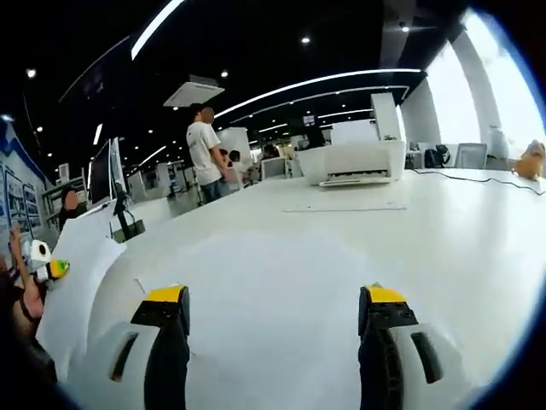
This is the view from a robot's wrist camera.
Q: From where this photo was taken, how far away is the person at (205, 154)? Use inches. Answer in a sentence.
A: The camera sees the person at (205, 154) at a depth of 63.8 inches.
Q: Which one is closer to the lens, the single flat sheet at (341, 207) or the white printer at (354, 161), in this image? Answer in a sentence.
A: Of the two, the single flat sheet at (341, 207) and the white printer at (354, 161), the one nearest the camera is the single flat sheet.
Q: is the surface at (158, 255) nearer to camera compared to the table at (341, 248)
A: Nope
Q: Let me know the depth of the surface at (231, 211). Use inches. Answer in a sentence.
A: Relative to the camera, the surface at (231, 211) sits at a depth of 21.8 inches.
